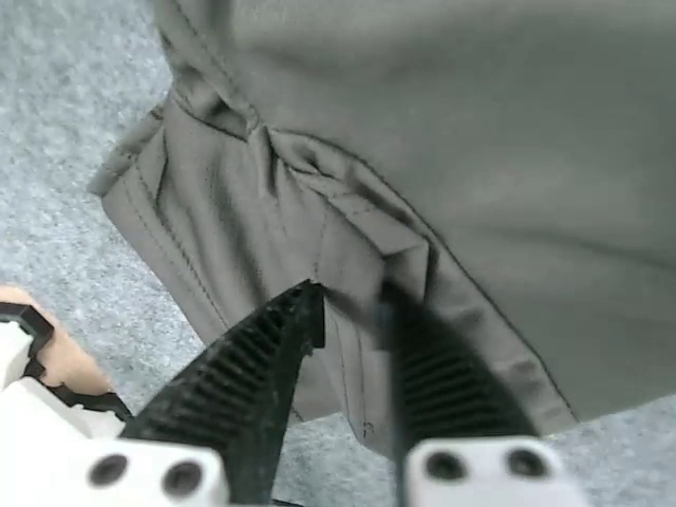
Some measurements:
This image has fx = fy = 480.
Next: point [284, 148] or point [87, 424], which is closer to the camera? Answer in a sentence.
In the comparison between point [284, 148] and point [87, 424], the closer to the camera is point [284, 148].
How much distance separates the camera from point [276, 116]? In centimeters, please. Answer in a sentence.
From the viewpoint of this photo, point [276, 116] is 12.7 cm away.
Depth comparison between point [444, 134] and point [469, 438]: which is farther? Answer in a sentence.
Of point [444, 134] and point [469, 438], the one with the larger depth is point [444, 134].
